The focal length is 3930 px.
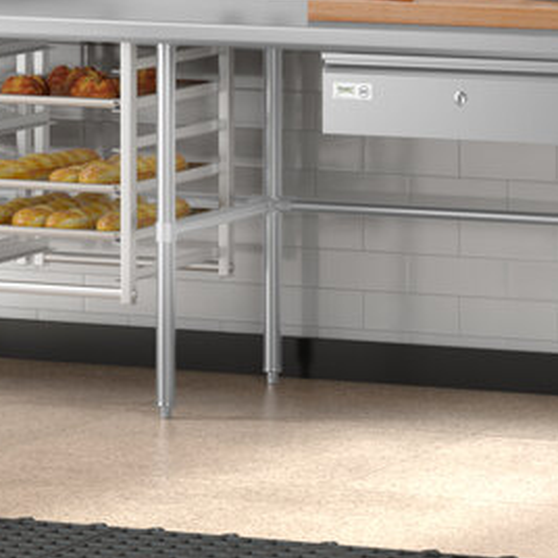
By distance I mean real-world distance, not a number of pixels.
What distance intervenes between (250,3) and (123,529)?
7.01ft

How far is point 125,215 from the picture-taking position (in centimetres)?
878

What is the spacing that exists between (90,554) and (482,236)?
251 cm

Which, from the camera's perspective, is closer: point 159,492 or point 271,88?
point 159,492

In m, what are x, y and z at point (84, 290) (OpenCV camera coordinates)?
(-0.44, 0.03, 8.90)

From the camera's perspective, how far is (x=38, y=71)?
390 inches

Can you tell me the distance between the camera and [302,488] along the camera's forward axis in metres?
8.00

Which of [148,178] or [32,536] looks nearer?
[32,536]

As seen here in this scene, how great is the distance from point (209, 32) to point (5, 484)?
1104 millimetres

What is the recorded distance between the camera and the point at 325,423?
29.4ft

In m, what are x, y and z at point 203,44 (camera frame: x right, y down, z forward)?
(-0.17, -0.52, 8.74)

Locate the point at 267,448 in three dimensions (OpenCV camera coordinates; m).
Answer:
(-0.02, 0.37, 8.56)

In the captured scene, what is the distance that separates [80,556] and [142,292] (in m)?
2.85

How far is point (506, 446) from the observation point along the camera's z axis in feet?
28.2

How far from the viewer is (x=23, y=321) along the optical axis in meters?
10.1

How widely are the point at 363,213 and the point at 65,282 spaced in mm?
1048

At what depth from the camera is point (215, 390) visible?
954 centimetres

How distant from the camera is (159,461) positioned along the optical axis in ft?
27.5

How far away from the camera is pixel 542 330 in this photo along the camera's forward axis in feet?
31.0

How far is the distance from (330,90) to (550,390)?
135 centimetres
